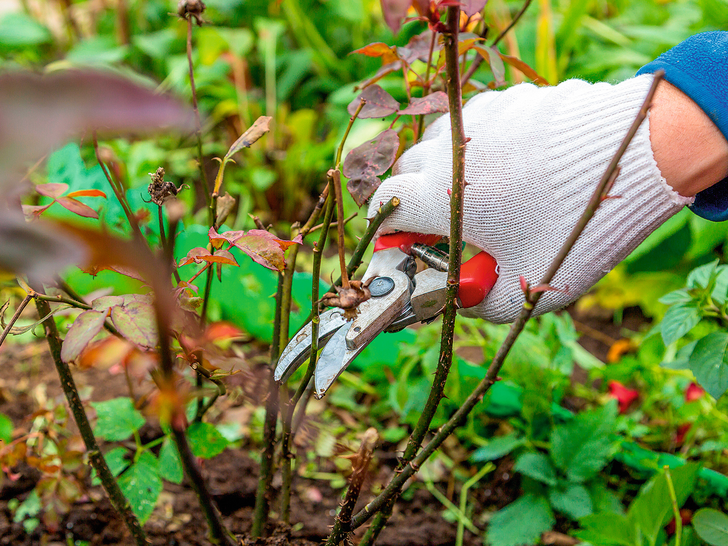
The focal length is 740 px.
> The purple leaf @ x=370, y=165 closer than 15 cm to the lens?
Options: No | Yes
No
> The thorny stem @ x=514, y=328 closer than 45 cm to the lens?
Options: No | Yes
Yes
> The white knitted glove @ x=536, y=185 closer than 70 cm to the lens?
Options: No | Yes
Yes
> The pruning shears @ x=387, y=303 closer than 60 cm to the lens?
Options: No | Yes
Yes
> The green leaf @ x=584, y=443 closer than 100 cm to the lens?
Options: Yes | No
Yes
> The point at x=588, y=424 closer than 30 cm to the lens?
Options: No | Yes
No
